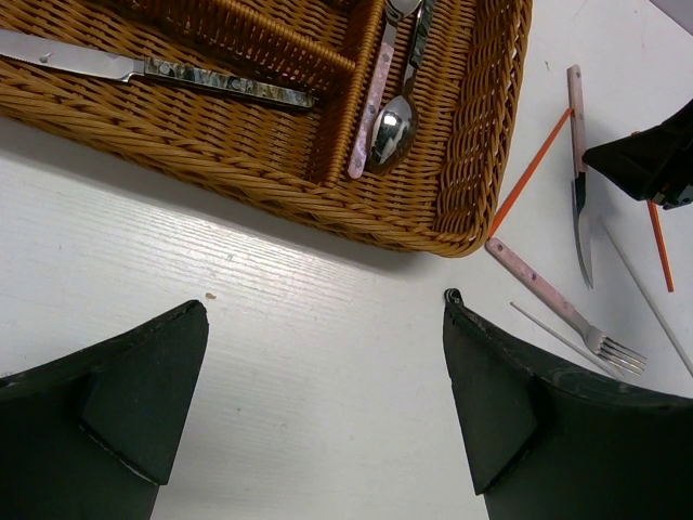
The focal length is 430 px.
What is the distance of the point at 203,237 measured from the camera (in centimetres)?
29.0

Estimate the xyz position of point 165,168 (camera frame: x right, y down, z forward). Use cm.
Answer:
(-10.9, -6.0, 26.7)

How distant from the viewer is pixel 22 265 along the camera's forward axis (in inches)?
9.78

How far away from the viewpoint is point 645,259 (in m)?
0.47

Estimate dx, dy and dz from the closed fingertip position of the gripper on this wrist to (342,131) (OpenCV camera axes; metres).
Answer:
(0.008, -0.101, 0.120)

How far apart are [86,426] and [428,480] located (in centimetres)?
32.0

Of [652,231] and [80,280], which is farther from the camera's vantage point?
[652,231]

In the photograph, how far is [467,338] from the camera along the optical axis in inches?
4.71

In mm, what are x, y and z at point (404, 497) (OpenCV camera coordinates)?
(52, 183, 331)

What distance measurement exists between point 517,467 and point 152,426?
0.09 metres

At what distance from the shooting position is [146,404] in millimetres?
105

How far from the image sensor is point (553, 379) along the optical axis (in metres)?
0.08

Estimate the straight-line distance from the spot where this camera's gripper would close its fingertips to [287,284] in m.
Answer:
0.16

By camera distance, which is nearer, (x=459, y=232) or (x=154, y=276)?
(x=154, y=276)

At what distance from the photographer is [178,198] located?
28.5 centimetres

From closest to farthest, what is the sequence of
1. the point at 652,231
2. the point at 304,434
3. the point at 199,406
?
the point at 199,406 → the point at 304,434 → the point at 652,231

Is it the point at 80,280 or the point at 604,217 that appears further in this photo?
the point at 604,217

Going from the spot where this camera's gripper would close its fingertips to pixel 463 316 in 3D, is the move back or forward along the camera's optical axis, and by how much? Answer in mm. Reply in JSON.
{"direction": "back", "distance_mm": 25}

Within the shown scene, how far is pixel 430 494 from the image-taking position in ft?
1.11

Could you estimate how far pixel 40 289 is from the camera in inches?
9.87

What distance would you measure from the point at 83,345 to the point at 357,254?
0.641 ft

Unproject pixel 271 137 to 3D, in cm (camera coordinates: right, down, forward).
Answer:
(-4.9, -9.2, 30.9)

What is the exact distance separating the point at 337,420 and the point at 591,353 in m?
0.28

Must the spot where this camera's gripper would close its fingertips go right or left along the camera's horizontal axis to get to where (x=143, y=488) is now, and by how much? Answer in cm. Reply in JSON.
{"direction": "left", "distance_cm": 4.3}

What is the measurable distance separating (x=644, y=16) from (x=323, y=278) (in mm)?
527

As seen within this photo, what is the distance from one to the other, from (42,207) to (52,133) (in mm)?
46

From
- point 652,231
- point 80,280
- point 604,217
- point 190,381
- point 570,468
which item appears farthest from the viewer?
point 652,231
